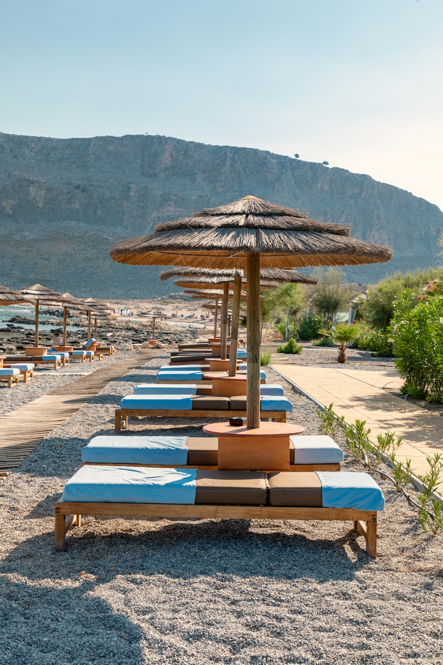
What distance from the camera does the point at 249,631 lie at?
7.51ft

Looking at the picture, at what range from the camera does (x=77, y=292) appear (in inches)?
3095

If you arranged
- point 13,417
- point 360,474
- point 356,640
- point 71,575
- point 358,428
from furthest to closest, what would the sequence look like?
point 13,417, point 358,428, point 360,474, point 71,575, point 356,640

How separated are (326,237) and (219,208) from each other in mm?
870

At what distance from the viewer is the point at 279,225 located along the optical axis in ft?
12.0

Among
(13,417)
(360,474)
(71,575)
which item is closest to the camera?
(71,575)

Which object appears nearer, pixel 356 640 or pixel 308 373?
pixel 356 640

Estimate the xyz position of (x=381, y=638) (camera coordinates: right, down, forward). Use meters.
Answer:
(0.69, 1.32, 2.25)

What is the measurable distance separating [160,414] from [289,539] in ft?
9.67

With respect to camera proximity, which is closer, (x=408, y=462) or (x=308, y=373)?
(x=408, y=462)

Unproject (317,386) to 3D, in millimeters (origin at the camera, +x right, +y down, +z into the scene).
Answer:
(1795, 1003, 9703)

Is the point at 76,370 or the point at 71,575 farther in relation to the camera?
the point at 76,370

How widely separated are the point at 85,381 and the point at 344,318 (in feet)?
76.1

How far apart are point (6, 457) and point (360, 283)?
77538mm

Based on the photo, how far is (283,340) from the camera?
23.9 m

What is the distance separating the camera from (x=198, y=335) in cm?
3997

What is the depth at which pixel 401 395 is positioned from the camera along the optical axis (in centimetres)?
912

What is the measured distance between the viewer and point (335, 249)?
11.5 feet

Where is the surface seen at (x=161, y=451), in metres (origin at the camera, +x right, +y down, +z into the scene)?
(-0.45, 0.90, 3.91)

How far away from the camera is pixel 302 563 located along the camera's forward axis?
302 centimetres

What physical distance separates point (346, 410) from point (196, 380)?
2.35 metres

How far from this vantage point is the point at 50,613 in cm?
239

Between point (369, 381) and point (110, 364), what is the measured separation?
7988 millimetres
